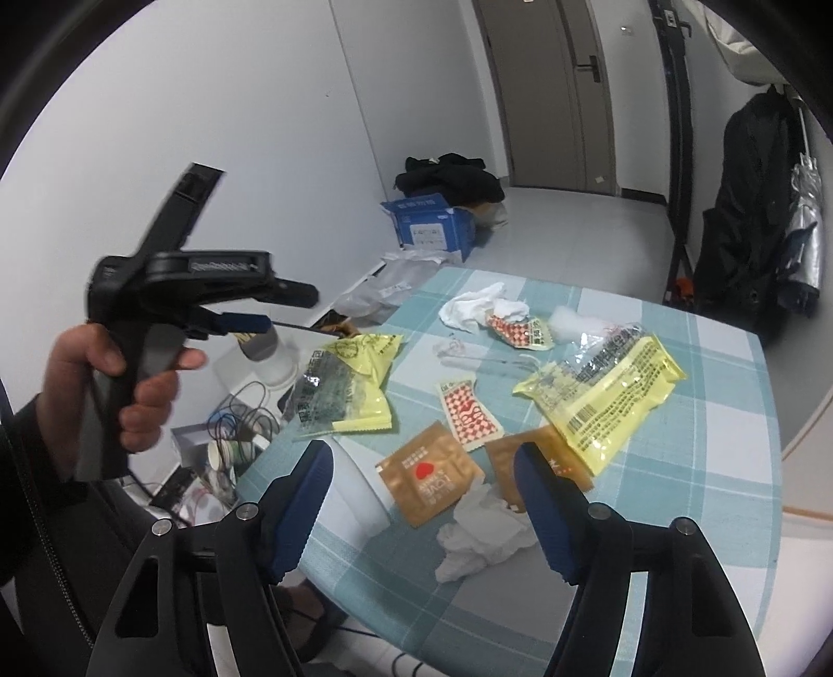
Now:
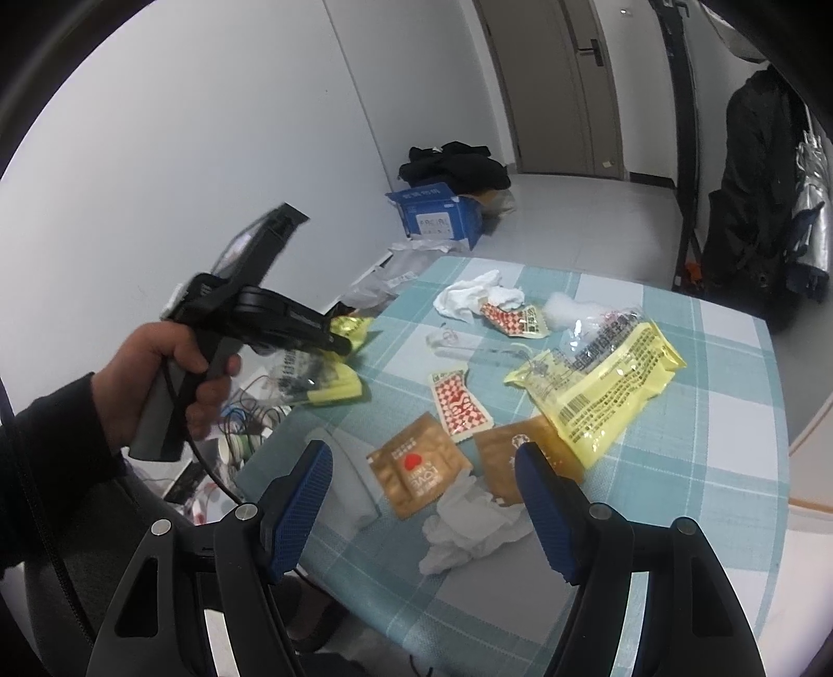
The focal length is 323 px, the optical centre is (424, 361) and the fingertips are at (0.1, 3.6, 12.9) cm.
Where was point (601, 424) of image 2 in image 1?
[607, 433]
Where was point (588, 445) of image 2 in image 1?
[596, 453]
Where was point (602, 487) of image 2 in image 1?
[609, 493]
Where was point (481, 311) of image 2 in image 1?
[488, 322]
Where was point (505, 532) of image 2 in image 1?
[520, 538]
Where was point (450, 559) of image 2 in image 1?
[467, 566]
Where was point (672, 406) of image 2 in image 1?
[672, 416]
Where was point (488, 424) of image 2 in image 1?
[499, 433]
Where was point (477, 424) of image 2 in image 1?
[487, 433]
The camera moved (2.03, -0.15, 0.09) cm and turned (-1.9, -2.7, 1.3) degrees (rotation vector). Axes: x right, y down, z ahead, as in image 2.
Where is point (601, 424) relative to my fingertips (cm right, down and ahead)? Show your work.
Match in image 1: (607, 433)
Lens distortion: too large to triangulate
Estimated depth ~ 18.9 cm
Right of the camera ~ 11.8 cm
Down from the camera ~ 4.1 cm
From the fingertips = (right, down, depth) - fingertips = (11.8, 4.1, 18.9) - (0.1, 3.6, 12.9) = (11.7, 0.5, 6.0) cm
Between the fingers? no
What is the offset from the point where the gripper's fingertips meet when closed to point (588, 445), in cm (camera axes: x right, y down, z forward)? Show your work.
Match in image 1: (596, 453)
Lens distortion: too large to triangulate
Estimated depth ~ 18.6 cm
Right of the camera ~ 10.7 cm
Down from the camera ~ 5.4 cm
From the fingertips = (right, down, depth) - fingertips = (10.7, 5.4, 18.6) - (0.1, 3.6, 12.9) = (10.6, 1.8, 5.7) cm
Between the fingers? no
